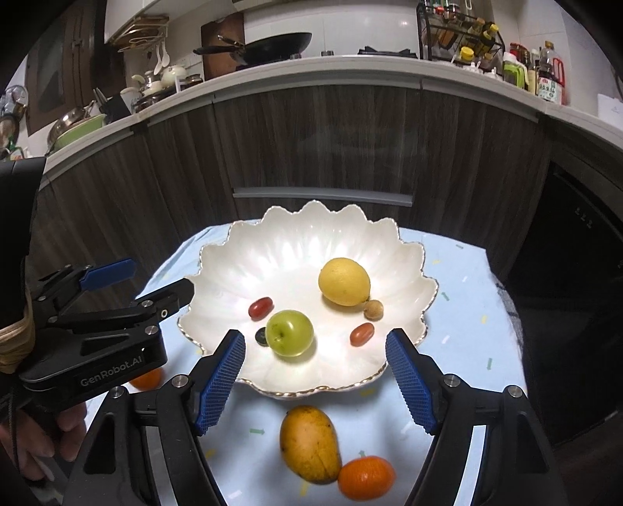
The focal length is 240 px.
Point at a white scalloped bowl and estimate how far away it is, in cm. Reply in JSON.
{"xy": [273, 249], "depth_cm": 35.2}
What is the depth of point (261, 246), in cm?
34.7
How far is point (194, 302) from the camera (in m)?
0.25
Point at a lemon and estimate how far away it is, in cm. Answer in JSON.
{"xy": [344, 281], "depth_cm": 26.3}
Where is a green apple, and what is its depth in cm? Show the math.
Pixel: (290, 333)
Edges: (264, 336), (314, 332)
Apparent span = sqrt((314 - 264)**2 + (336 - 332)**2) = 50 px
True span ~ 4.7 cm
Depth = focal length * true span / apparent span = 240 * 4.7 / 50 = 22.6 cm
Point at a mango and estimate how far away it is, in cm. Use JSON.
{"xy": [310, 444], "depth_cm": 15.2}
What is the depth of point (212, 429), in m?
0.18
